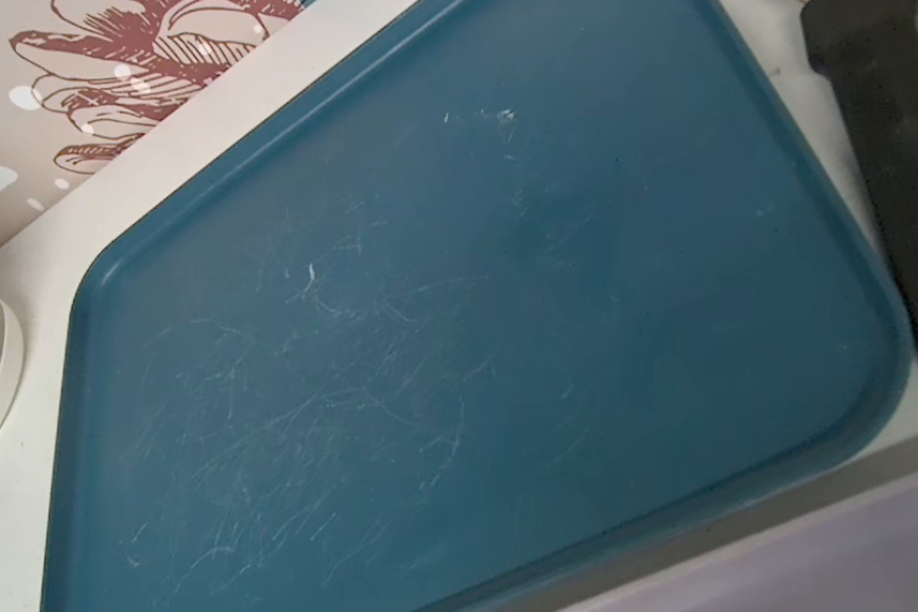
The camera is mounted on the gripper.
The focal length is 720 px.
[request] Let me know whether the blue tray exceeds 60 centimetres in width. Write 1 for yes and 0 for no.
[reply] 0
[request] i need the depth for the blue tray
[reply] ~27.3 centimetres
